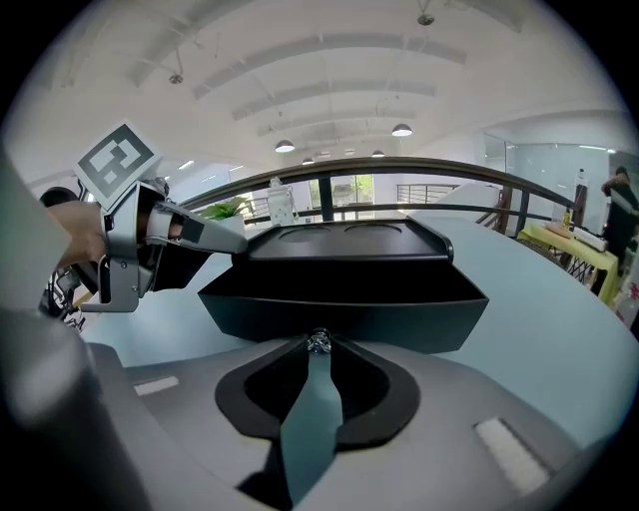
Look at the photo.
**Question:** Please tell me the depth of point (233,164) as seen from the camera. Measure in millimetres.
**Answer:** Its depth is about 3833 millimetres.

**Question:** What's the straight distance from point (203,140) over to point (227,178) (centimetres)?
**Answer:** Roughly 223.1 centimetres.

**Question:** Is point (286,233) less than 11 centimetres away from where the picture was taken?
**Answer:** no

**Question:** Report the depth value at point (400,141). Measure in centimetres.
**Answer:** Roughly 484.9 centimetres.

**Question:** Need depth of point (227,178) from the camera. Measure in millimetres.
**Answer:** Estimated at 4693 millimetres.

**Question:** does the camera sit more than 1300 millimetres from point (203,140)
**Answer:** yes

